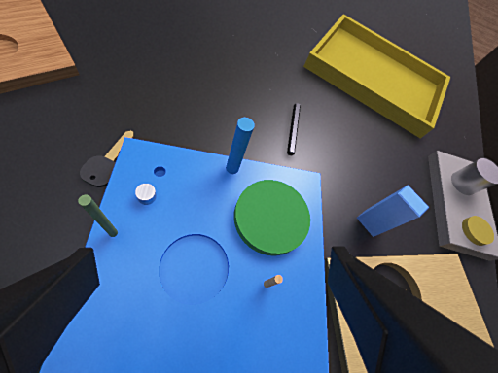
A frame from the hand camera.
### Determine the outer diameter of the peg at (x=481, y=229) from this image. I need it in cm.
3

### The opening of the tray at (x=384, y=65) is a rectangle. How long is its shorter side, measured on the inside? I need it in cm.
10

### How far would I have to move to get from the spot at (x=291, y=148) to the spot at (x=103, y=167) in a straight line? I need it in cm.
16

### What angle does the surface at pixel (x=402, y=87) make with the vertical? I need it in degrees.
90

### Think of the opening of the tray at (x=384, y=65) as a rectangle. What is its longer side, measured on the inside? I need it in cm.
15

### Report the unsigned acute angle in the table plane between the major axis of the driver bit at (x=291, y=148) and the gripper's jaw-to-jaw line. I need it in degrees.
79

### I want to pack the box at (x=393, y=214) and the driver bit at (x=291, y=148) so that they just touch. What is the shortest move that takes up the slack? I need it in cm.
8

